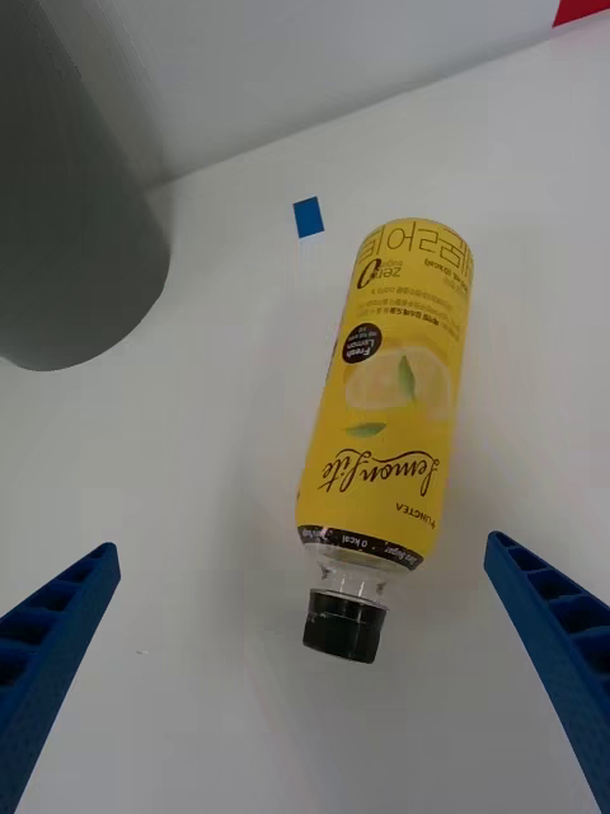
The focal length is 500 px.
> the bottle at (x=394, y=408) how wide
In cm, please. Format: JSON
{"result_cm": 6.0}
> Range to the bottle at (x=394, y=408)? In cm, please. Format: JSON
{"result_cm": 20.8}
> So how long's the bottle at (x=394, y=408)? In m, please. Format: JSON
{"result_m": 0.204}
